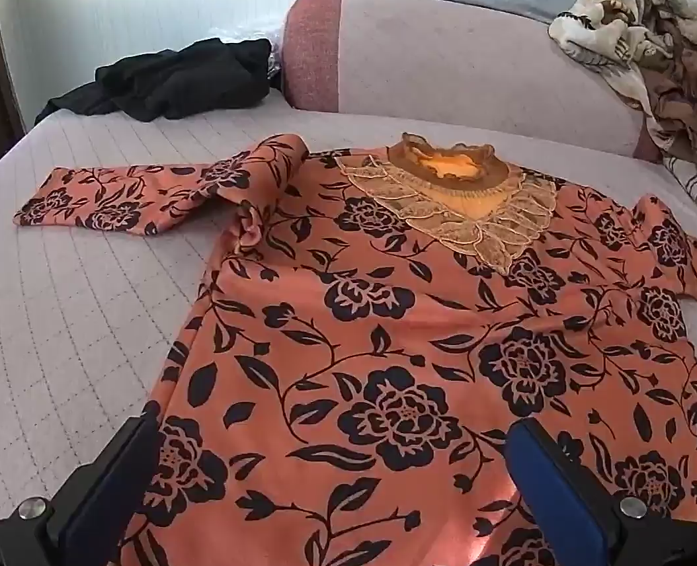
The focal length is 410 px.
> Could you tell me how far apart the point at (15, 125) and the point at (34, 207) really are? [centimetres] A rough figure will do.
About 70 cm
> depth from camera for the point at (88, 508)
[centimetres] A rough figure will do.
About 6 cm
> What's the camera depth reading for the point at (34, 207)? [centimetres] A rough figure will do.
About 41 cm
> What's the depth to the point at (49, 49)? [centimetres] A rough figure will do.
About 75 cm
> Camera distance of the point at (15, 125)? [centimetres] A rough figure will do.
About 78 cm
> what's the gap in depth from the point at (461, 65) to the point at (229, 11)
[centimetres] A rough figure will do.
About 14 cm
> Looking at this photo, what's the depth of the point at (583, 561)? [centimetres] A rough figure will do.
About 6 cm
